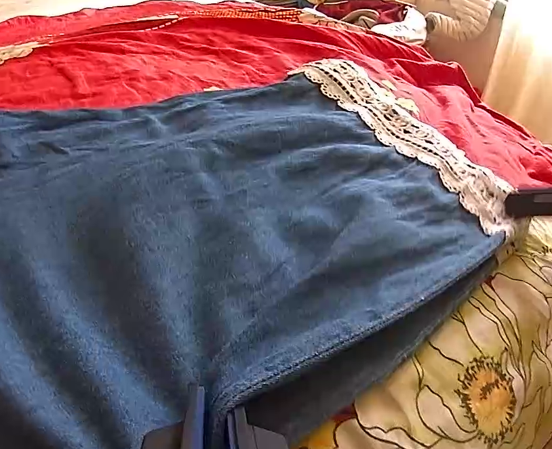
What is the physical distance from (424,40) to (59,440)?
174.2 cm

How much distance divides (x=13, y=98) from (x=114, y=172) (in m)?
0.18

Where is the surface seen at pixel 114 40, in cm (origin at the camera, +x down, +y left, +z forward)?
(-22.6, 17.8, 41.6)

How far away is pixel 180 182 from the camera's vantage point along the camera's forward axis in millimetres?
181

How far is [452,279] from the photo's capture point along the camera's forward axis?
0.17 metres

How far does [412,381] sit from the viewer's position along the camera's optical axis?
147 mm

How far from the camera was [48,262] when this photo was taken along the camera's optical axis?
0.446 feet

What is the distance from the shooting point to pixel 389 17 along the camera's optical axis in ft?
4.85

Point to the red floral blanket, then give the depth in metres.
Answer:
[99, 44], 0.382 metres

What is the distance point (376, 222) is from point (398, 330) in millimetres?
55

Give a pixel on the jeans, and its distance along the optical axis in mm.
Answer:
(113, 261), 143 mm

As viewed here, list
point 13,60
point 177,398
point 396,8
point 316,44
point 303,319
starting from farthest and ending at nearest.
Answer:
point 396,8 > point 316,44 > point 13,60 > point 303,319 > point 177,398

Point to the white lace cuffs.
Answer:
(408, 130)

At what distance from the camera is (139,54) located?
38.8 cm

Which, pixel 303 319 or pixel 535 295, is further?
pixel 535 295

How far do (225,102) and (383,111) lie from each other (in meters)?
0.12

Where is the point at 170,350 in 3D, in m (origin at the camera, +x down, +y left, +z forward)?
(0.041, 0.035, 0.125)

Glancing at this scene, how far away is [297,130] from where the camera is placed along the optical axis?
23.4cm

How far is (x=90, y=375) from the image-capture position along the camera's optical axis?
109 millimetres

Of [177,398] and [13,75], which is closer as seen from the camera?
[177,398]
